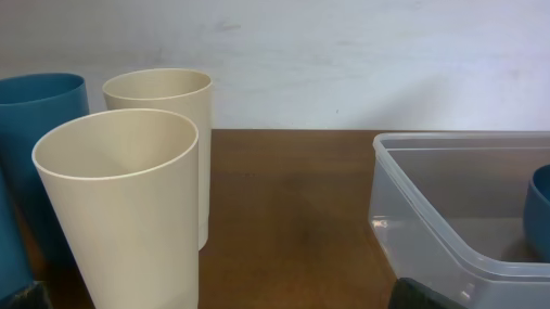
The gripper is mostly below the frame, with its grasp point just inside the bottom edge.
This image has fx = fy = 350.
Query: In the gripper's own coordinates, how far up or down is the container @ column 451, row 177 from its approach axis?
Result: down 3.7 in
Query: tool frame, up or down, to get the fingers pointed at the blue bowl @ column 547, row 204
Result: down
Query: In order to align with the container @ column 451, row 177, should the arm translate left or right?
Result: right
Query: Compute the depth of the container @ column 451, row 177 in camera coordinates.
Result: 14.7 in
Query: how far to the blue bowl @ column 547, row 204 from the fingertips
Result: 12.9 in
